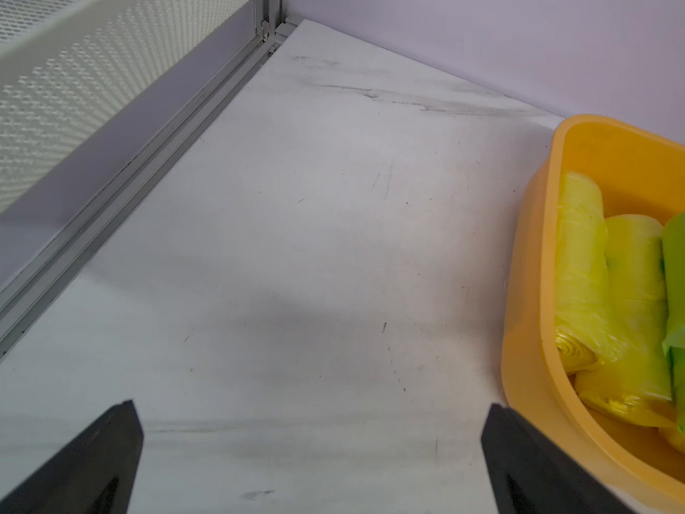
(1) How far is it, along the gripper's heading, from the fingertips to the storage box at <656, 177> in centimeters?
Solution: 21.0 cm
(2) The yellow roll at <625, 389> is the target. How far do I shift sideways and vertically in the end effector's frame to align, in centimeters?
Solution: Right by 16.6 cm; down by 7.1 cm
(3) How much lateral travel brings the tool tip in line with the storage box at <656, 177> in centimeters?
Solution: Right by 27.3 cm
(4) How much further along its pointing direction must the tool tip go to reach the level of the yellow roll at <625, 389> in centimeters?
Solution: 7.1 cm
